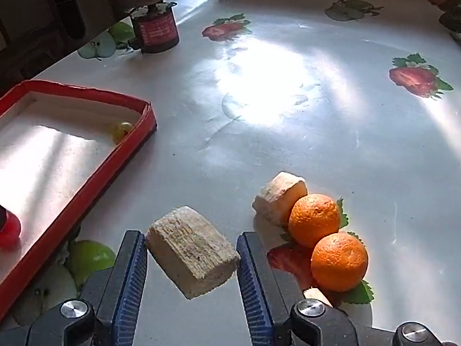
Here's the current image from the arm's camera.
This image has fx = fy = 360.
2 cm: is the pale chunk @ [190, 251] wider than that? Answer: yes
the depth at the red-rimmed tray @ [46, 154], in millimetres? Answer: 340 mm or so.
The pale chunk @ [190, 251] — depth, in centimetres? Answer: It's 11 cm away.
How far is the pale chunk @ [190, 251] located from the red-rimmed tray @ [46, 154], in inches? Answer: Looks like 11 in.
